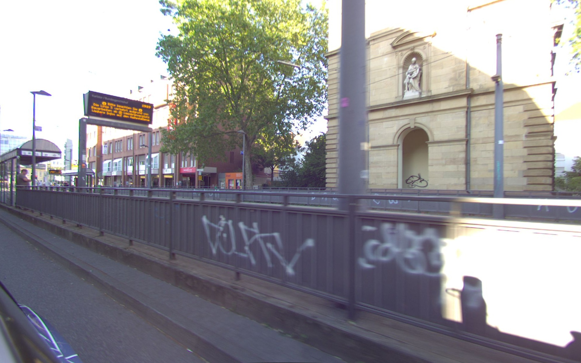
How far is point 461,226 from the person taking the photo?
9348mm

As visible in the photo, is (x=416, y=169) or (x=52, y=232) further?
(x=416, y=169)

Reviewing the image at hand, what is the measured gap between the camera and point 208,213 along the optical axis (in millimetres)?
15295

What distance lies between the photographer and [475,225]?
9.10m

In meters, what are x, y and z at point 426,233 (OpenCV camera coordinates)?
(4.12, 1.50, 8.85)

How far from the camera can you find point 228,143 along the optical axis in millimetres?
35342

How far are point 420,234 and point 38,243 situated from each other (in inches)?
381

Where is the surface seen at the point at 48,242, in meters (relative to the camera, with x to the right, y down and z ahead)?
(-5.50, 1.39, 7.01)

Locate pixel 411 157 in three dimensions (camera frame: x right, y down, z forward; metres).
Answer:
(8.93, -1.60, 21.40)

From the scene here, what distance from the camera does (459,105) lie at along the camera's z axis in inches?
643

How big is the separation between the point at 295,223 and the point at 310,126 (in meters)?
16.7

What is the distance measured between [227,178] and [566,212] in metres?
35.3

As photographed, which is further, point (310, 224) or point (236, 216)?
point (236, 216)

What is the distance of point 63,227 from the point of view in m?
7.55

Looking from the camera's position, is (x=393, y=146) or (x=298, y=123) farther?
(x=298, y=123)

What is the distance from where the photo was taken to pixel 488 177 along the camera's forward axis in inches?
616

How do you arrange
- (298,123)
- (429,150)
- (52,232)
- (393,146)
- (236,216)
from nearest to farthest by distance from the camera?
1. (52,232)
2. (236,216)
3. (429,150)
4. (393,146)
5. (298,123)

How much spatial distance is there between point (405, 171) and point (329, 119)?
654 cm

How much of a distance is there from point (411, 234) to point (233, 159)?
124 ft

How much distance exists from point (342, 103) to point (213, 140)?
29707mm

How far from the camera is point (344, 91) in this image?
2.57 meters

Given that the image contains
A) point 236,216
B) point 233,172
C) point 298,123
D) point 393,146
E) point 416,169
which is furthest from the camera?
point 233,172

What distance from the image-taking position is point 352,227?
10008 mm
